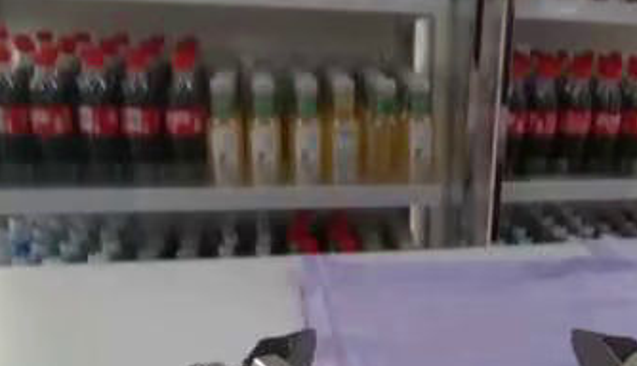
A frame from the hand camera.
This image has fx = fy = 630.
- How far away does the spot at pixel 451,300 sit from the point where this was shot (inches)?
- About 17.9 inches.
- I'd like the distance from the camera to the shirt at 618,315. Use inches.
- About 17.0 inches.
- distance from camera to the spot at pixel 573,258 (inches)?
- About 20.1 inches.
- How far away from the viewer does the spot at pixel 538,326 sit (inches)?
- About 16.6 inches.
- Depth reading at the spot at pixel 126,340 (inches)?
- About 16.3 inches.
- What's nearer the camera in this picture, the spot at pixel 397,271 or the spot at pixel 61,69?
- The spot at pixel 397,271.
